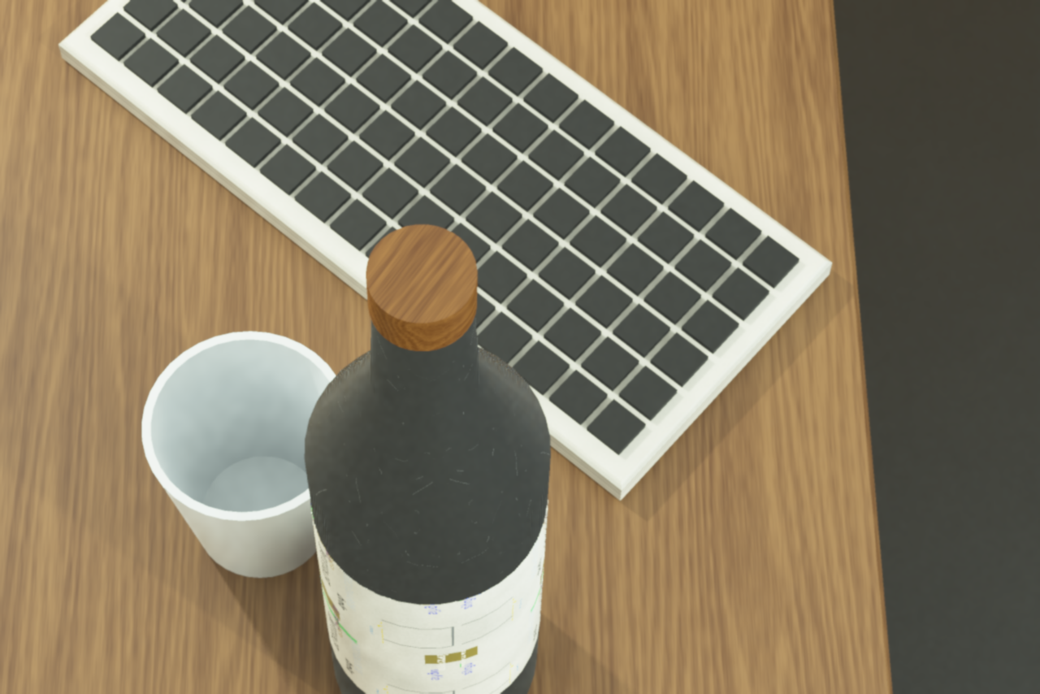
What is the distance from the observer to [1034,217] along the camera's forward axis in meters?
2.04

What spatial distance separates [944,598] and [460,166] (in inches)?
37.33

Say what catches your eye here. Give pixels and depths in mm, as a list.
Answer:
- keyboard (488, 161): 1046 mm

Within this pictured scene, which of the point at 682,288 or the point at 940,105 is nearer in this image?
the point at 682,288

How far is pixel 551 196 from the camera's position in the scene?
103.9cm

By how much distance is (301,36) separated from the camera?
3.512 feet

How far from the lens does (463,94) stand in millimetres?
1063

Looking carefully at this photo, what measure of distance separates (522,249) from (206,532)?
18.0 cm

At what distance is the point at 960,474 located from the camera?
1.94 m

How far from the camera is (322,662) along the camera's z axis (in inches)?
38.16

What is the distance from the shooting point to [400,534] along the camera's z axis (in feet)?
2.56

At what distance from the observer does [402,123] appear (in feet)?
3.45

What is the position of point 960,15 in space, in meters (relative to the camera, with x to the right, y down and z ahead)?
(0.357, -0.269, 2.119)

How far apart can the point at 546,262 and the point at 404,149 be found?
0.251 ft

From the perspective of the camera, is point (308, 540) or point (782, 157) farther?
point (782, 157)

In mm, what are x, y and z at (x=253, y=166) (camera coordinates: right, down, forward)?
(-106, -72, 1045)

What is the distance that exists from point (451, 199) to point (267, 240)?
76 mm
